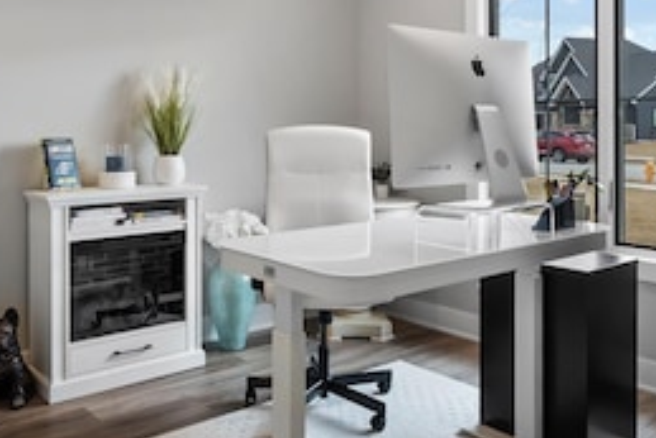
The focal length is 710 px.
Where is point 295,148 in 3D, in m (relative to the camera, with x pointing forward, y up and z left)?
(3.06, 0.32, 0.14)

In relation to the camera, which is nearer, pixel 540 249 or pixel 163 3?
pixel 540 249

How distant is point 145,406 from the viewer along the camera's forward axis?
10.2ft

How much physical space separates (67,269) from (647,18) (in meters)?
2.86

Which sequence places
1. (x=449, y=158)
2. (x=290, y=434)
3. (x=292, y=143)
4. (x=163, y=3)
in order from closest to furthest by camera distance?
(x=290, y=434) → (x=449, y=158) → (x=292, y=143) → (x=163, y=3)

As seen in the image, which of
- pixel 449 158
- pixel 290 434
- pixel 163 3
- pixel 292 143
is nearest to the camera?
pixel 290 434

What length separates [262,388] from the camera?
322 centimetres

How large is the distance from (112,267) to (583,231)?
2.05 meters

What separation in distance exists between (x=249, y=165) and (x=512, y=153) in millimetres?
1969

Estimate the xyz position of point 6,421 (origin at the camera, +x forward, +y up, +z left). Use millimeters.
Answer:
(2982, -780, 1277)

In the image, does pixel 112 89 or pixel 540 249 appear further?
pixel 112 89

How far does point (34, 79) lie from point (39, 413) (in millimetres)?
1462

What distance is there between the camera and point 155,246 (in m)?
3.43

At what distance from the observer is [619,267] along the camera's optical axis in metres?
2.59

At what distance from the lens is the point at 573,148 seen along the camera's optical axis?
3539 mm

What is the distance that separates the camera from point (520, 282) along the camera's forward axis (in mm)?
2559

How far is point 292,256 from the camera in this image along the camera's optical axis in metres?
1.95

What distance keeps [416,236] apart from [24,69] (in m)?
2.08

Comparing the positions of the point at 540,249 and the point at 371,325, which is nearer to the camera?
the point at 540,249

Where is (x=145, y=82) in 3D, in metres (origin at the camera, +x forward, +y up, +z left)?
(3.61, 0.72, 0.94)

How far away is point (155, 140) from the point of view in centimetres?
355

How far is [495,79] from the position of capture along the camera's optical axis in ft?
7.74

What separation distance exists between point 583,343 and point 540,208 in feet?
1.59
